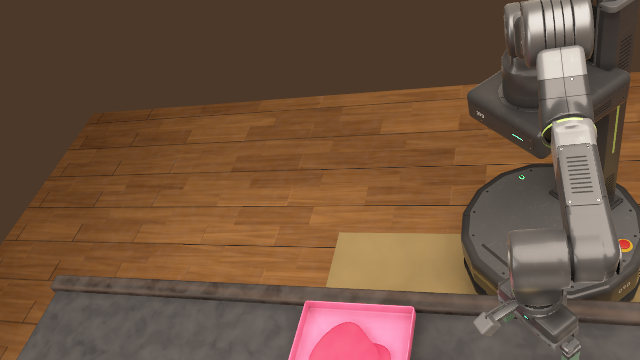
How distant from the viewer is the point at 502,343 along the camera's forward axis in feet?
3.587

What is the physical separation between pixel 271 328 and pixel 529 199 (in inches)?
41.88

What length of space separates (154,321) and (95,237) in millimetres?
1562

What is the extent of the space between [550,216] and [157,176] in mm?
1938

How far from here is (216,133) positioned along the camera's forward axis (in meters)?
3.066

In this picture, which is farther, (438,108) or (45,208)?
(45,208)

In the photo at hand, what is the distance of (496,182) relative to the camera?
6.535 feet

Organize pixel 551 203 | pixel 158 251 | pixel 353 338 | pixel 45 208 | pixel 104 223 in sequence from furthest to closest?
pixel 45 208 > pixel 104 223 > pixel 158 251 > pixel 551 203 > pixel 353 338

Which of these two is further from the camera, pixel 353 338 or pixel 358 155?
pixel 358 155

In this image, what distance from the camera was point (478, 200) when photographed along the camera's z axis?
1959 millimetres

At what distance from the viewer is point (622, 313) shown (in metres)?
1.055

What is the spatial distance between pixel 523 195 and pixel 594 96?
2.077ft

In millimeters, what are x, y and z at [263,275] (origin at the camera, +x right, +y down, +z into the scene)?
(-229, 387, 2320)

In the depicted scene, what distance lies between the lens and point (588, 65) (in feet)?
4.645

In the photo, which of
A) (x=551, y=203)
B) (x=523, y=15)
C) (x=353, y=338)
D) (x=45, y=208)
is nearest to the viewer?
(x=523, y=15)

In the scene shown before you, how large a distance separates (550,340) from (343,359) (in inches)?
18.05

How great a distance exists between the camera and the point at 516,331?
1.102 m

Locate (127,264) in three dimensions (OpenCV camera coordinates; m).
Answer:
(-0.867, 0.380, 2.576)

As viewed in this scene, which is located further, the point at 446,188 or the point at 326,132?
the point at 326,132

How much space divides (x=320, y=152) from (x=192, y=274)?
82.0cm

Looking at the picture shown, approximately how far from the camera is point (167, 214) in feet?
8.961

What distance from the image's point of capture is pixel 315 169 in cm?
266.2

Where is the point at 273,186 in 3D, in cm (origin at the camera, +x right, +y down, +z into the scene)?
(-21.6, 3.0, 266.2)
